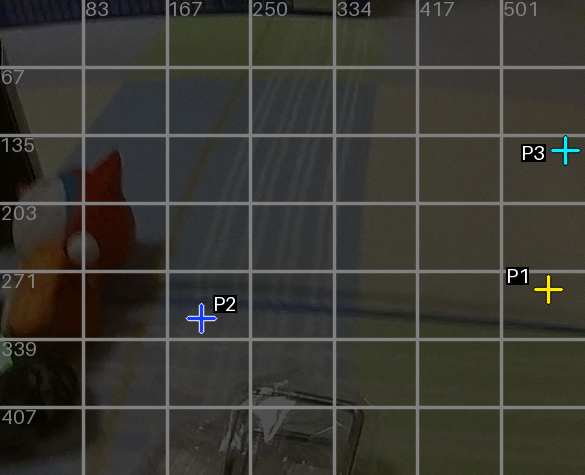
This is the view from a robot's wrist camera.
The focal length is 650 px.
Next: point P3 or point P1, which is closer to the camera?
Point P1.
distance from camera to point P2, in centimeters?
~24 cm.
